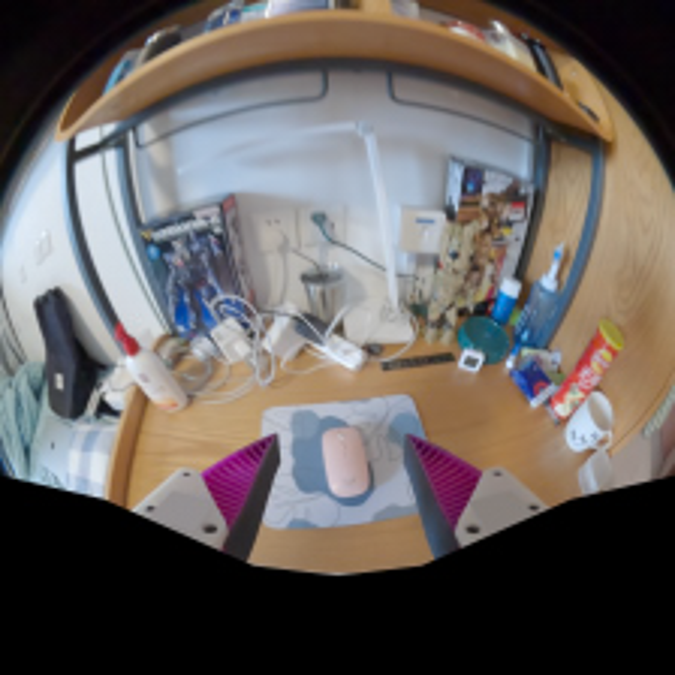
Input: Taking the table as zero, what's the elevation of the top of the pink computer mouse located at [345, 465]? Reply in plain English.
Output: Its top is 4.2 centimetres up.
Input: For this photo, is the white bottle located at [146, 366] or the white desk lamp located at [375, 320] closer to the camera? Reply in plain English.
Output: It looks like the white bottle is nearer.
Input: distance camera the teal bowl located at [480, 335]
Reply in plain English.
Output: It's about 51.8 centimetres away.
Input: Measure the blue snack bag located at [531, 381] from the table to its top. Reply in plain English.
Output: Its top is 2.9 centimetres up.
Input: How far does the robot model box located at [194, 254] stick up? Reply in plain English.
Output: It stands 29.7 centimetres high.
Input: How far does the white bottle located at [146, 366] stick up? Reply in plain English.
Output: Its top is 15.6 centimetres up.
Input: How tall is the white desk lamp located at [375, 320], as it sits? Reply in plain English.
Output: Its top is 40.3 centimetres up.
